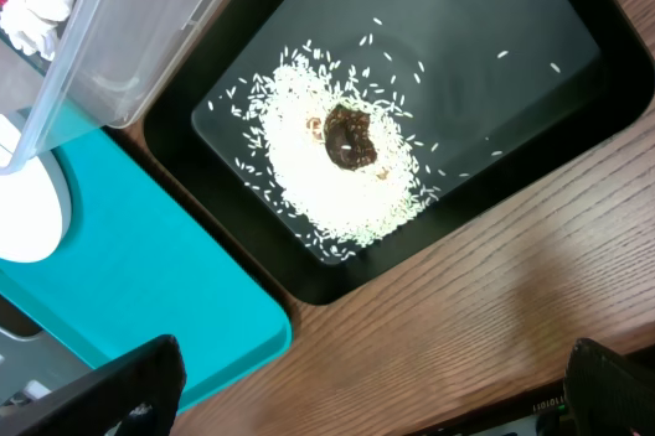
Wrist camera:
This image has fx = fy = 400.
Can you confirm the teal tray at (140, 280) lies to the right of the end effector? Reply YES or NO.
NO
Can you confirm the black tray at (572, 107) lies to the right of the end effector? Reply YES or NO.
YES
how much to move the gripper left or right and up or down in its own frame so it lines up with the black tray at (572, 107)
right by 118 millimetres, then up by 29 millimetres
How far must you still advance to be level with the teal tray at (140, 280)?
270 millimetres
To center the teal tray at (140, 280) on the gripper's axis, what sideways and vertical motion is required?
left by 240 millimetres, then down by 164 millimetres
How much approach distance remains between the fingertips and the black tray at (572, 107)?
173 millimetres
